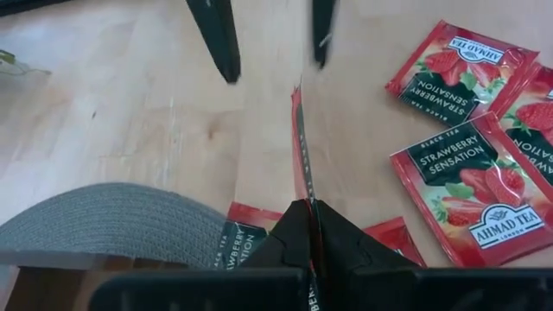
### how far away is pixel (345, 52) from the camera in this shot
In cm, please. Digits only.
22.1

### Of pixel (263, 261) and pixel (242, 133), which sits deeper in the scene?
pixel (242, 133)

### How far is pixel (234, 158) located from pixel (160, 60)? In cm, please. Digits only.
14.7

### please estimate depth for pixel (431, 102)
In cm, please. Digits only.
18.2

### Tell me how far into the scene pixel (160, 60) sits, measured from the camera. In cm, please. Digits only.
27.4

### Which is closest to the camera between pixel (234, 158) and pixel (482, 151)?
pixel (482, 151)

